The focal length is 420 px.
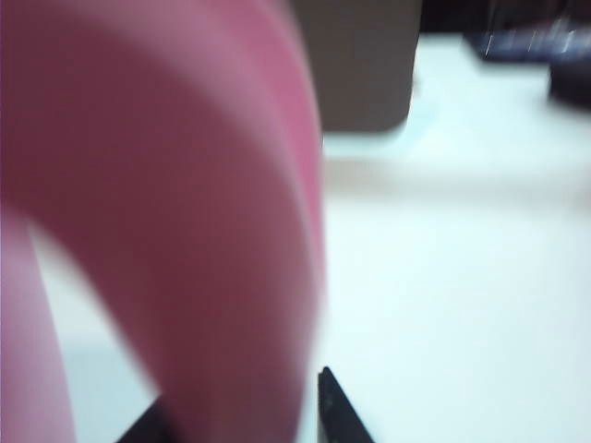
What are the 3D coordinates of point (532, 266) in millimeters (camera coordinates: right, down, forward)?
(167, 33, 305)

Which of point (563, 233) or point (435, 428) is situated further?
point (563, 233)

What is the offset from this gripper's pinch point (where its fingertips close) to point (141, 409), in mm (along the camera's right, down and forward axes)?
(-72, 60, 120)

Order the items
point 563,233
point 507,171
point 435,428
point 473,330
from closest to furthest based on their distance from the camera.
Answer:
point 435,428, point 473,330, point 563,233, point 507,171

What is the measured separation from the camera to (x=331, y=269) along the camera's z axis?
306mm

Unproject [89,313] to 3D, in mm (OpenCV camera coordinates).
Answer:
(-138, 61, 275)

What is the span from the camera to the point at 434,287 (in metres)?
0.287

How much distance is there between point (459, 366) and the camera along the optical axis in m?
0.231

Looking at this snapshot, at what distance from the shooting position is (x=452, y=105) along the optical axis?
62.7 cm

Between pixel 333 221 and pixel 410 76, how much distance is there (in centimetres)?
16.9

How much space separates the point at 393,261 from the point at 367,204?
0.283 ft

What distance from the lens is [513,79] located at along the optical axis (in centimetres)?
74.0

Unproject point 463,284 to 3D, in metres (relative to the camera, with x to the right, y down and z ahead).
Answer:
(0.111, 0.044, 0.289)

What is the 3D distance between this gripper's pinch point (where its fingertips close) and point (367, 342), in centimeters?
16.3

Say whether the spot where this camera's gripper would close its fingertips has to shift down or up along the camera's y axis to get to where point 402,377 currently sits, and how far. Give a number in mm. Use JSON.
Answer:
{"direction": "down", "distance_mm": 47}

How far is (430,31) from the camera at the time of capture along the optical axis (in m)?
2.365

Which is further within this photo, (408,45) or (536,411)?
(408,45)

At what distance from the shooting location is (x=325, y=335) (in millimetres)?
252

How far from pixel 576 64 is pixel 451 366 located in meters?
0.564

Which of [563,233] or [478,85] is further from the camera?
[478,85]

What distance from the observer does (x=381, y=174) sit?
438 mm

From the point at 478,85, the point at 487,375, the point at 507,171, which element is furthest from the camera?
the point at 478,85

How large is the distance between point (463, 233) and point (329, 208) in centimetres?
11.5

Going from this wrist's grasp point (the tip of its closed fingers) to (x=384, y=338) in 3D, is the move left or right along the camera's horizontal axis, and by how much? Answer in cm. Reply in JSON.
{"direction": "right", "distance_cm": 5.9}

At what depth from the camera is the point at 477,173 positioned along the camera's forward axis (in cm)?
43.5

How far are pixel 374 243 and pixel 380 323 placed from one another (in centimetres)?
8.7

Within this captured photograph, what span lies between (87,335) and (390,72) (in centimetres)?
33.9
